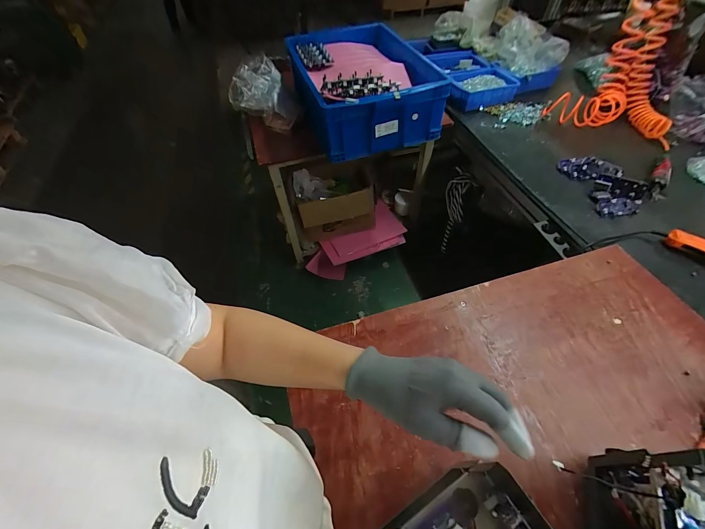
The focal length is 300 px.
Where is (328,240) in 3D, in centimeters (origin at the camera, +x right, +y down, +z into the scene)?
(-12.0, -11.7, 149.7)

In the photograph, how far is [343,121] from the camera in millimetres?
912

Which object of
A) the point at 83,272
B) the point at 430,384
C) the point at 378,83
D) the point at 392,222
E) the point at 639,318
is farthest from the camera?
the point at 392,222

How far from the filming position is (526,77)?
4.319ft

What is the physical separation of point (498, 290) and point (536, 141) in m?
0.78

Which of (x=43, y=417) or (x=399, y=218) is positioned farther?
(x=399, y=218)

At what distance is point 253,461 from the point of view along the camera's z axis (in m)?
0.22

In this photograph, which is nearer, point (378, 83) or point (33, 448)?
point (33, 448)

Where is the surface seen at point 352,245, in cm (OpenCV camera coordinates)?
(-0.1, -9.5, 150.9)

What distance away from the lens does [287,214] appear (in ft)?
4.43

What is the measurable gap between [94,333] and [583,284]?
806 mm

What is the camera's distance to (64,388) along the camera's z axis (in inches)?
6.46

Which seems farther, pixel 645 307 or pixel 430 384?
pixel 645 307

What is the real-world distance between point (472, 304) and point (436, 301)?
0.237 feet

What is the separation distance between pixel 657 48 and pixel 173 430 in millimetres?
1809

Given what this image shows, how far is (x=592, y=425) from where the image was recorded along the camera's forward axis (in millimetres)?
478

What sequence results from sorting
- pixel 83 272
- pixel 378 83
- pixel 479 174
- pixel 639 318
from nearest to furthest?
pixel 83 272, pixel 639 318, pixel 378 83, pixel 479 174

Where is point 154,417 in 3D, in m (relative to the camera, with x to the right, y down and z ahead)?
(-0.123, 0.095, 0.187)

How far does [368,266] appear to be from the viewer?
1653mm

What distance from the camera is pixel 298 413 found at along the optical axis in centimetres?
49.0

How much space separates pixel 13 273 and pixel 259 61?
1169 mm

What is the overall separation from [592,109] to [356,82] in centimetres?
90.6

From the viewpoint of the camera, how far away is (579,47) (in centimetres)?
197.0
